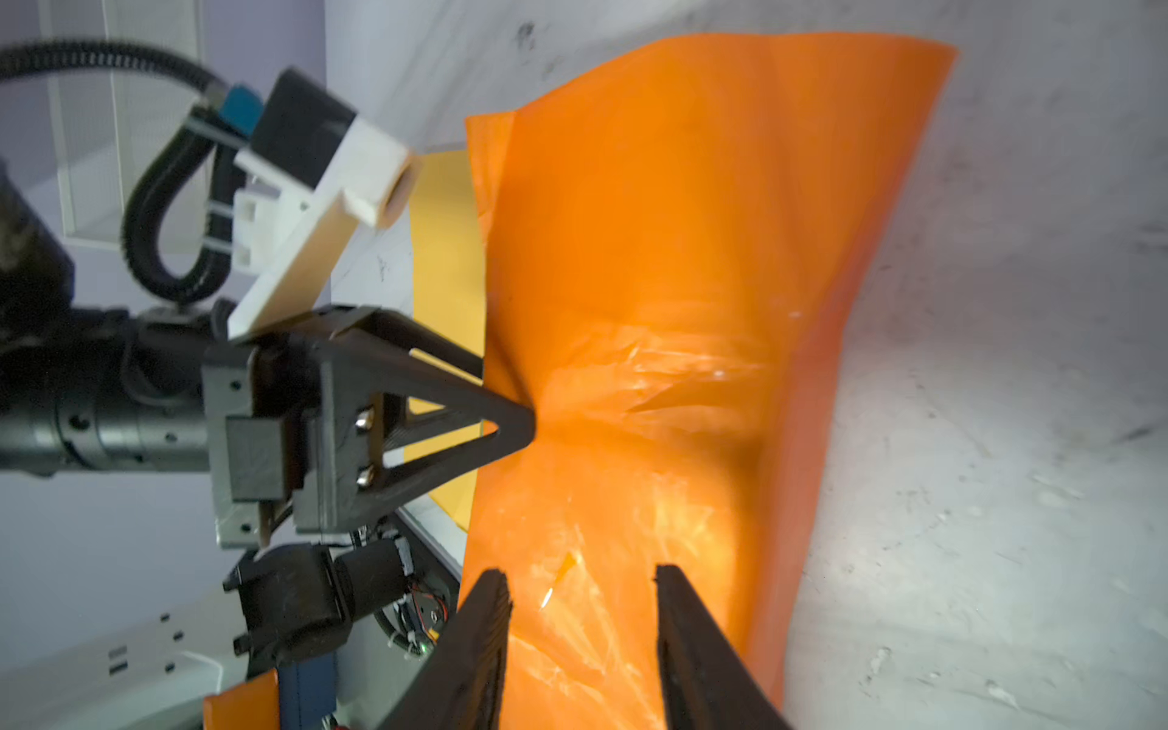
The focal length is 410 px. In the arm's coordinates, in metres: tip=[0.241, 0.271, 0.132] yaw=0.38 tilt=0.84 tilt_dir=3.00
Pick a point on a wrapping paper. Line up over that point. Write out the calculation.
Wrapping paper: at (687, 191)
Where the gripper would land: (685, 518)
Error right in the picture ≈ -0.001 m
Error up in the picture ≈ 0.093 m
Picture right, in the arm's axes = (cos(yaw), sin(yaw)) = (cos(0.38), sin(0.38)) = (0.929, 0.371)
Picture up, in the arm's axes = (-sin(yaw), cos(yaw)) = (-0.371, 0.929)
Move = error right × picture right + error up × picture up = -0.001 × (0.929, 0.371) + 0.093 × (-0.371, 0.929) = (-0.035, 0.086) m
Target = tip + move = (0.241, 0.271) + (-0.035, 0.086) = (0.206, 0.357) m
Distance to move = √((-0.035)² + 0.086²) = 0.093 m
Lined up before moving (within 0.02 m)? 0.093 ≥ 0.02, so no
